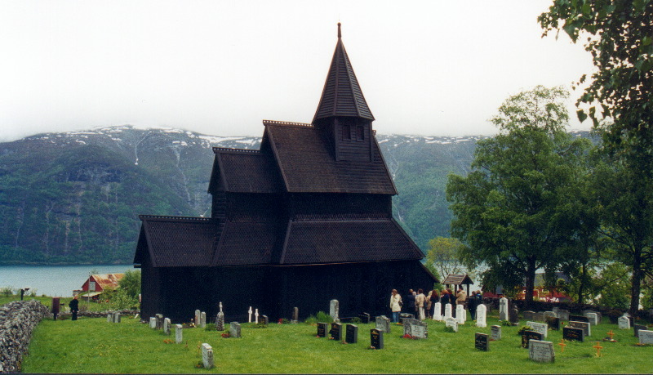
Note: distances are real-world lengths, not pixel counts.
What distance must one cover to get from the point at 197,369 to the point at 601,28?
15.1 meters

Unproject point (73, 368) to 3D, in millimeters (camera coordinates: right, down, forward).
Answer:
(-7778, 5554, 16453)

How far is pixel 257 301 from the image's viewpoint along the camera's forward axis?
97.1 ft

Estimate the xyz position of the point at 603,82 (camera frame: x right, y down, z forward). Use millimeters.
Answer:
(7985, -3010, 15398)

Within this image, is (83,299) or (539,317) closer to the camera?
(539,317)

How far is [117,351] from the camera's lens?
62.3 ft

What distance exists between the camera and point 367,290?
30531mm

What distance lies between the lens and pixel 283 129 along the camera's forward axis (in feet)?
111

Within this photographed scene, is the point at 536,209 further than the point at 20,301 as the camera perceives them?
Yes

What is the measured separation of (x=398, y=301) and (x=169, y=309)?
12210mm

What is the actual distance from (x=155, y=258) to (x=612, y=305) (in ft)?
108

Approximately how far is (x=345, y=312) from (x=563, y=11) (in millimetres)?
19761

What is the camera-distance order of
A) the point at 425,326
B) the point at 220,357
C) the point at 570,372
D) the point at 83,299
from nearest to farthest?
the point at 570,372 → the point at 220,357 → the point at 425,326 → the point at 83,299

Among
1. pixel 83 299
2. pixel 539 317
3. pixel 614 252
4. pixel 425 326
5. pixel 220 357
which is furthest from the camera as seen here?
pixel 83 299

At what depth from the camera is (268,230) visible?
3069 centimetres

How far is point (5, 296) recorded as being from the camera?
2053 inches

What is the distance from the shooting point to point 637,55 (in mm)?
14867

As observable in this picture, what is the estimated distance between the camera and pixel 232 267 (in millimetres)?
29156

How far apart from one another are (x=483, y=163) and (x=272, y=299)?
19.4 meters

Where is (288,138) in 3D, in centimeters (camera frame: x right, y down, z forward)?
(-237, -305, 3331)

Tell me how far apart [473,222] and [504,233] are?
3125 mm

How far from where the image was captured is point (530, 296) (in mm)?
37875
